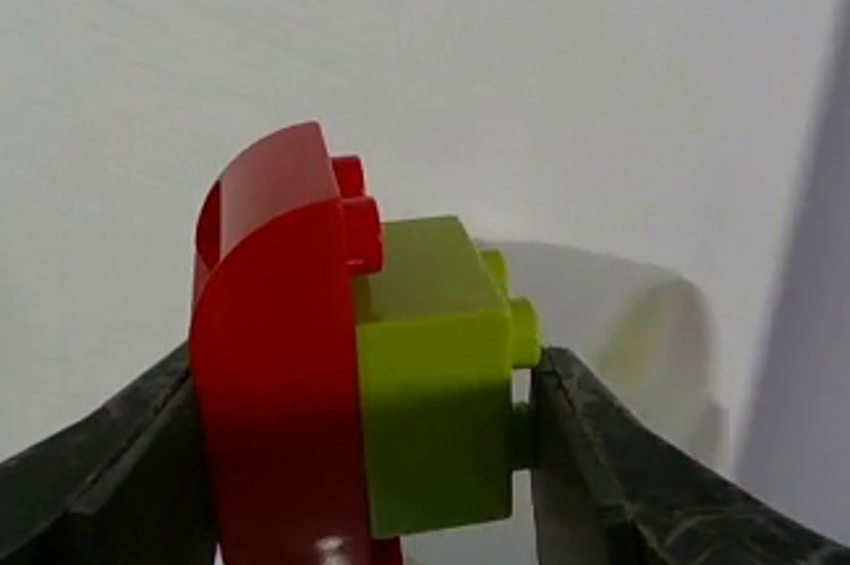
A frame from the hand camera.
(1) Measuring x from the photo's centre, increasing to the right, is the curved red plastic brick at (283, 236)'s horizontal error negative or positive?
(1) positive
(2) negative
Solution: 2
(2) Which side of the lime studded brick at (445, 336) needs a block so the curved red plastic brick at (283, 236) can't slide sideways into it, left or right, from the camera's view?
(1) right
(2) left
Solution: 2
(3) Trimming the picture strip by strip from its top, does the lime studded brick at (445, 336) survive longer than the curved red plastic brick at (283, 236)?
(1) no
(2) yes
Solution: 2
